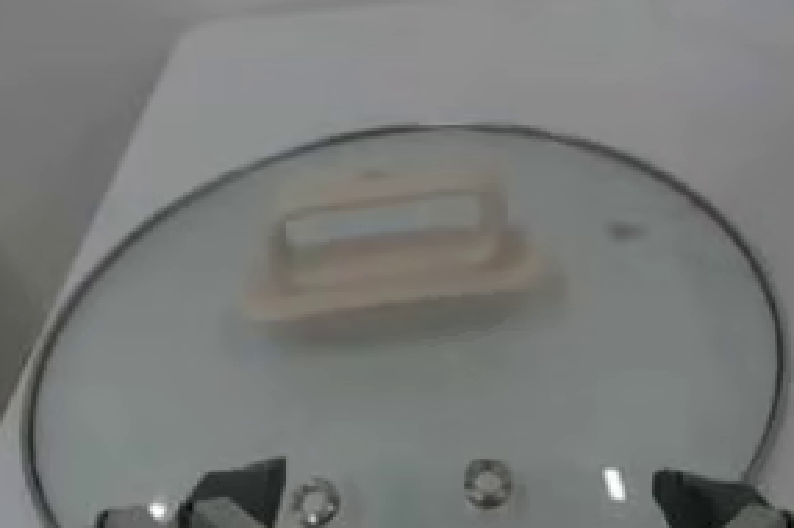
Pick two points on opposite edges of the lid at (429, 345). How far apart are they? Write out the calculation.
True size ≈ 28.0 cm
Opposite edges: (45, 345), (781, 345)
Size in the image = 781 - 45 = 736 px
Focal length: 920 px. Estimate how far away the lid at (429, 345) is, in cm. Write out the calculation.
Distance from the camera = focal length * true size / size in the image = 920 * 28.0 / 736 = 35.0 cm
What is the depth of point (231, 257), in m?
0.391
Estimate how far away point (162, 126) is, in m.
0.500
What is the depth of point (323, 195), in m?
0.315
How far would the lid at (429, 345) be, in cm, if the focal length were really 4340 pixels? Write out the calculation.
Distance from the camera = focal length * true size / size in the image = 4340 * 28.0 / 736 = 165.1 cm
